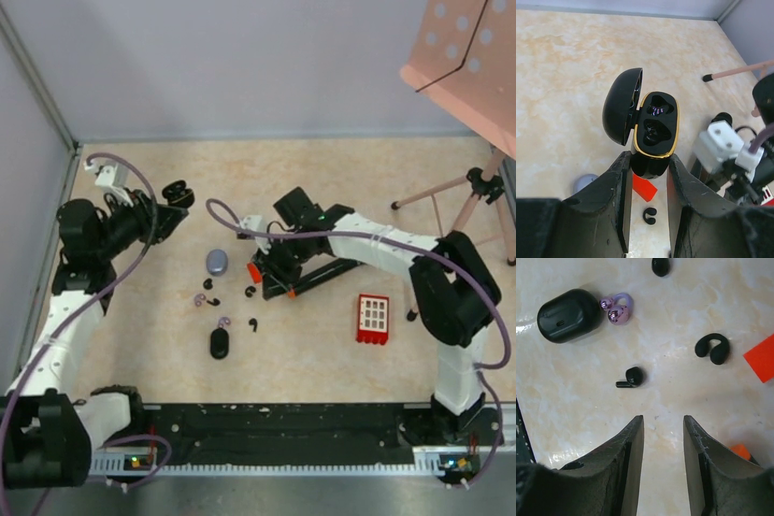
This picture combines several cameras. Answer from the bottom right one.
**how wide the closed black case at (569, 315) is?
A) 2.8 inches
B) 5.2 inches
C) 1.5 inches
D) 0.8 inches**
C

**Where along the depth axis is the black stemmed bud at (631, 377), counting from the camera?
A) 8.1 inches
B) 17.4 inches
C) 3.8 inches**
A

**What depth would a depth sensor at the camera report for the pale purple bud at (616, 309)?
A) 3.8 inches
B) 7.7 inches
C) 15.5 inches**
B

